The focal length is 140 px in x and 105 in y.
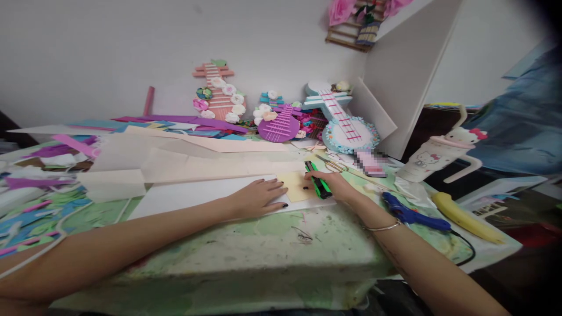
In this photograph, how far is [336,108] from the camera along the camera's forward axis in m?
0.65

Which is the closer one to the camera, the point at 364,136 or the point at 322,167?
the point at 322,167

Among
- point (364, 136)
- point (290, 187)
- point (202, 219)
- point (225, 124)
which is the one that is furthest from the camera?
point (225, 124)

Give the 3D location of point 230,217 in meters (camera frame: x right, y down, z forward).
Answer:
(-0.091, 0.137, 0.242)

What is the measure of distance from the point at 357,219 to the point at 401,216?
0.10m

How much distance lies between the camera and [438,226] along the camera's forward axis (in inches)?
11.95

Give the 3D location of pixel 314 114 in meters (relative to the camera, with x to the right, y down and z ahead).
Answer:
(0.174, -0.321, 0.748)

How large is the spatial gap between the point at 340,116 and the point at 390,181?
407mm

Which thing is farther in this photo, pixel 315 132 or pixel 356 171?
pixel 315 132

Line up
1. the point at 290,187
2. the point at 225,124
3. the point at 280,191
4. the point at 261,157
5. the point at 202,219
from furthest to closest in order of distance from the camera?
1. the point at 225,124
2. the point at 261,157
3. the point at 290,187
4. the point at 280,191
5. the point at 202,219

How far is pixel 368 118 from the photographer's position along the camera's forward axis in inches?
26.11

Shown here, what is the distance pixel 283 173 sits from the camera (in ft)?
1.36

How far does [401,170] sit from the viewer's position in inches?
20.21

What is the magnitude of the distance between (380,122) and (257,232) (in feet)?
2.31

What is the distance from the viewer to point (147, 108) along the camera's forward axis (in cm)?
75.0

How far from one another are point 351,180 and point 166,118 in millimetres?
886

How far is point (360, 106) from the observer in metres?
0.69

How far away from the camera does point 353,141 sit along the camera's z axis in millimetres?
599

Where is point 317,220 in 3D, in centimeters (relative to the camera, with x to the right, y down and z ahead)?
(7.2, 17.1, 28.9)

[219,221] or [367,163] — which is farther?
[367,163]

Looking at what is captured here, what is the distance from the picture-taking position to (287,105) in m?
0.68

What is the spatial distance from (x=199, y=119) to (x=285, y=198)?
0.67 meters

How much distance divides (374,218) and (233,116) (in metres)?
0.74
